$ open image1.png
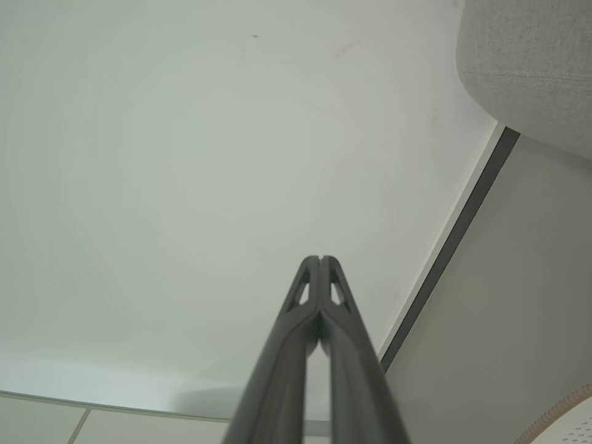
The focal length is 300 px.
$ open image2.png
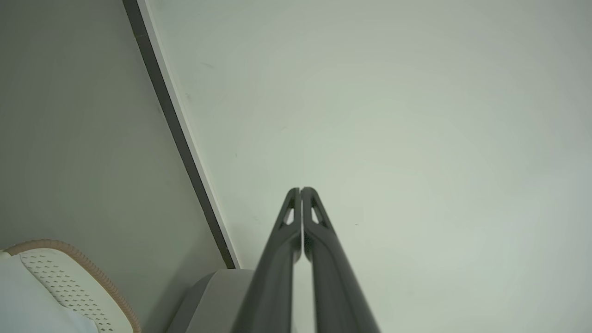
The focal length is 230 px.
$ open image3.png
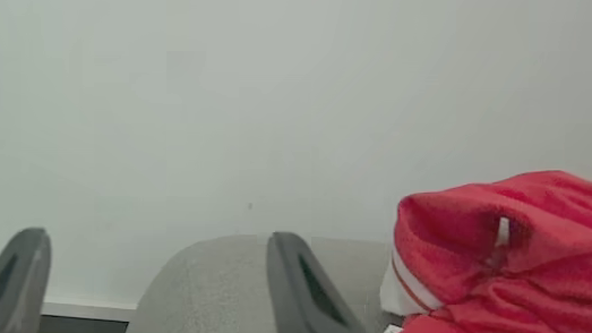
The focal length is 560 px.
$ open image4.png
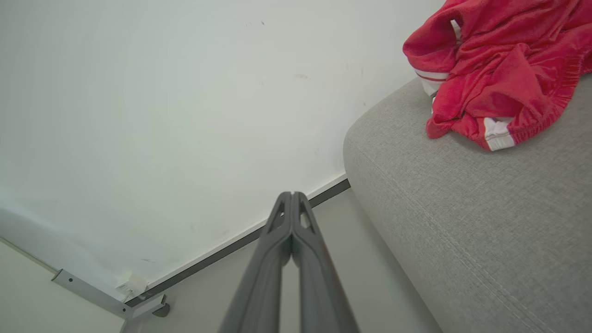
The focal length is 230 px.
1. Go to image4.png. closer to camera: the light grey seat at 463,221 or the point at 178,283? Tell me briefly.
Looks like the light grey seat at 463,221.
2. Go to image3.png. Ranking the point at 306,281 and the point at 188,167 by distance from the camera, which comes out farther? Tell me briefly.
Farther: the point at 188,167
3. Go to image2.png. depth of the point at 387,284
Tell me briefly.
Looks like 1009 millimetres.
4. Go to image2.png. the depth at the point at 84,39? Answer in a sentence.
It's roughly 472 millimetres from the lens.
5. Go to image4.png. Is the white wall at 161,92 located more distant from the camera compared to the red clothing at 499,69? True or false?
true
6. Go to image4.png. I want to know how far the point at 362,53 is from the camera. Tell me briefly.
631 millimetres, roughly.
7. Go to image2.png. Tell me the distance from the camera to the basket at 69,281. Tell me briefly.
Roughly 326 millimetres.
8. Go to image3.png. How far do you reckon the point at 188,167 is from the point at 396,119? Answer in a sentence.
My estimate is 277 millimetres.
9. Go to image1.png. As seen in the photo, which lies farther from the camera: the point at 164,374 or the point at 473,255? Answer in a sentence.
The point at 164,374 sits farther back.
